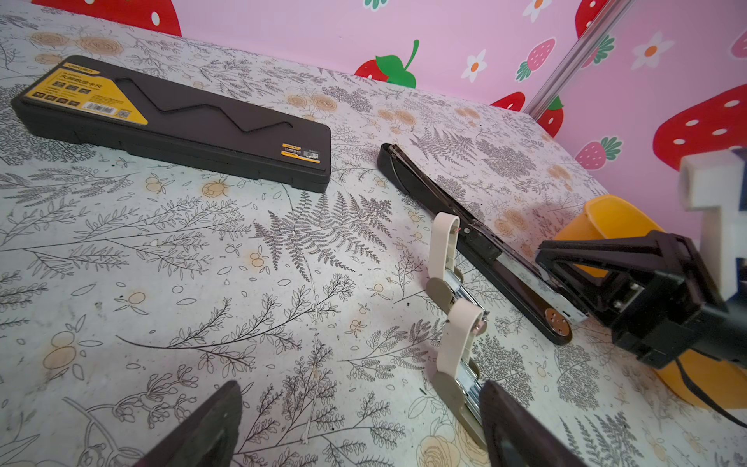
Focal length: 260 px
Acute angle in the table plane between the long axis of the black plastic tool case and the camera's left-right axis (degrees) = 5
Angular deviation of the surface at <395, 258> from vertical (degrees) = 90
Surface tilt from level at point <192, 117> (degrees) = 1
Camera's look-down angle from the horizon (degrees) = 45
